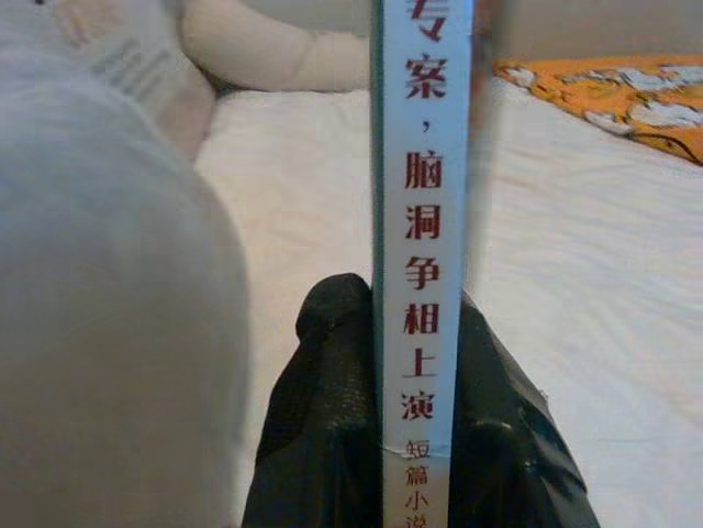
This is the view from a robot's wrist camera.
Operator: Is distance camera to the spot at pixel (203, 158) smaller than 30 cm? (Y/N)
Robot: N.
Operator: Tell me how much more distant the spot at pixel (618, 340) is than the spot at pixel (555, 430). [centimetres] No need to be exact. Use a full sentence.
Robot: The front-to-back separation from the spot at pixel (555, 430) back to the spot at pixel (618, 340) is 33 cm.
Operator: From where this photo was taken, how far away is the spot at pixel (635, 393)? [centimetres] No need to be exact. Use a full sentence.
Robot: The depth of the spot at pixel (635, 393) is 35 cm.
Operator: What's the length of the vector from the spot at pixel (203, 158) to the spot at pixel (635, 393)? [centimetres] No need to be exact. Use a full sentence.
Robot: The distance from the spot at pixel (203, 158) to the spot at pixel (635, 393) is 65 cm.
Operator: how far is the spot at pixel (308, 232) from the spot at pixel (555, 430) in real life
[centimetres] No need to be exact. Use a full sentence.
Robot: The direct distance between the spot at pixel (555, 430) and the spot at pixel (308, 232) works out to 49 cm.
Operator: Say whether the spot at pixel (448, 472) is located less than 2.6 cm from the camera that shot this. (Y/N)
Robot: N.
